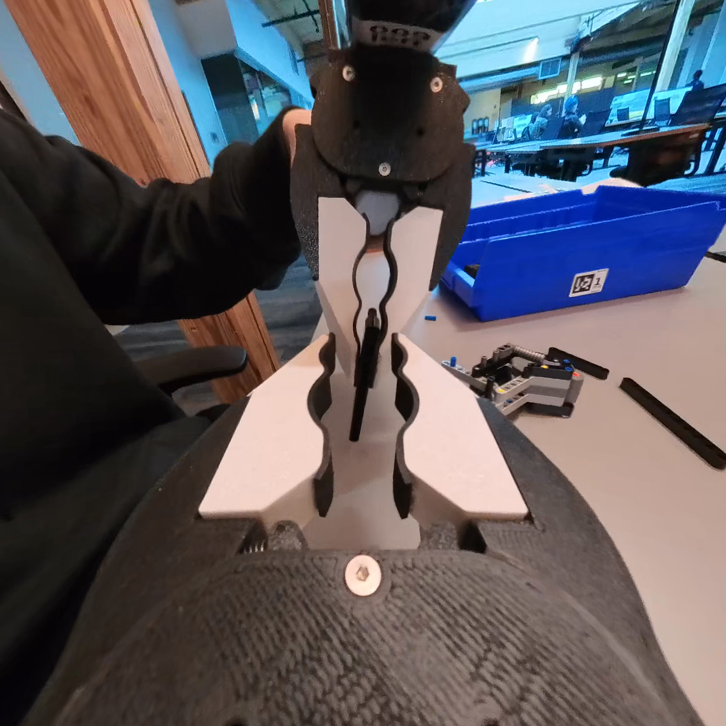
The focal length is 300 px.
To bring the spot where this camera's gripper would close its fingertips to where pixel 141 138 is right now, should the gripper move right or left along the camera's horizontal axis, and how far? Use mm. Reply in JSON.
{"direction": "left", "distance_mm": 442}

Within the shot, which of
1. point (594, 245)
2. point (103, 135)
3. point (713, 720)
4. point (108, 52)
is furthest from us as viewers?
point (103, 135)

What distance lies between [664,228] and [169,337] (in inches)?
101.37

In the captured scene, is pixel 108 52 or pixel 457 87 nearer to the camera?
pixel 457 87

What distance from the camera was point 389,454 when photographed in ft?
0.783

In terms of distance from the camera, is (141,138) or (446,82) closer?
(446,82)

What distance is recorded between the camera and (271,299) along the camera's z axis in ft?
8.846

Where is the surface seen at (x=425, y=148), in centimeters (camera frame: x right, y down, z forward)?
(3.0, -10.2, 14.5)

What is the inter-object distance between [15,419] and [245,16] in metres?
5.903

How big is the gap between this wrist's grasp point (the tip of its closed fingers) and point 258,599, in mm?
118

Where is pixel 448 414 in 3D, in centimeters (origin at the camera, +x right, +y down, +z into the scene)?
(2.4, 1.5, 8.7)

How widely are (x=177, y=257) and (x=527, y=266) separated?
373 mm

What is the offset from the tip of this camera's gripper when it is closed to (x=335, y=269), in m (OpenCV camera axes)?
(-0.015, -0.034, 0.006)

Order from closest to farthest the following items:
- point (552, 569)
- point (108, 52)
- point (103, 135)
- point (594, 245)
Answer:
1. point (552, 569)
2. point (594, 245)
3. point (108, 52)
4. point (103, 135)

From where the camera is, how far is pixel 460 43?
4.901 meters

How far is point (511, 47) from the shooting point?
16.035 ft

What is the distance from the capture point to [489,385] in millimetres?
211

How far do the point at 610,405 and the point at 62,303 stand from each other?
0.444 meters

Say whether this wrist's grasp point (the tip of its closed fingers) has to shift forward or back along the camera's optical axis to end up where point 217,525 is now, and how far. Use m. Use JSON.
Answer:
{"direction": "back", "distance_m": 0.092}

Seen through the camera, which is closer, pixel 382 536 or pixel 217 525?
pixel 217 525

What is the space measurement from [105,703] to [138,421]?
30.4 centimetres

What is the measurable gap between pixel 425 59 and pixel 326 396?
158mm

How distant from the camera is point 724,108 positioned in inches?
139.05

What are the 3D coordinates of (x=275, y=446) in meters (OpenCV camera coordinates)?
(-0.022, 0.021, 0.077)

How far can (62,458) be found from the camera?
0.716 feet

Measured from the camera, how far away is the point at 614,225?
32.4 cm
